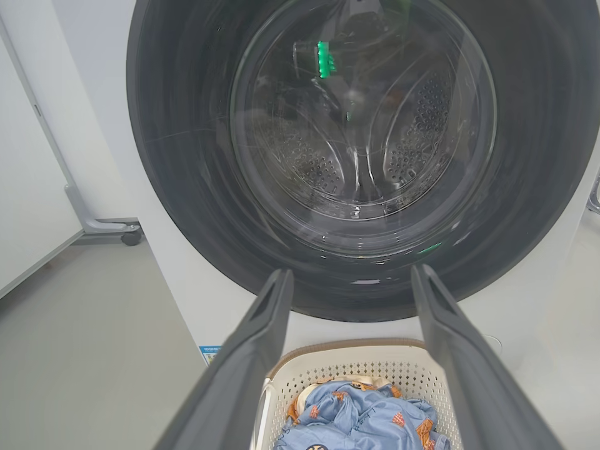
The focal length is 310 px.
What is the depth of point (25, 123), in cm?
88.7
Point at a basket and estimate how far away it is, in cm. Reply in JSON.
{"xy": [351, 363], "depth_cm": 53.2}
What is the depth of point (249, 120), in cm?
36.5
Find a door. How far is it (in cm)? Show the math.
Location: (539, 157)
Edges: (142, 161), (589, 161)
Size in pixels = 589 - 142 = 447 px
Real size ≈ 48.5 cm
Depth = focal length × real size / size in pixels = 310 × 48.5 / 447 = 33.6 cm
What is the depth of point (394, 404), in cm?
47.9
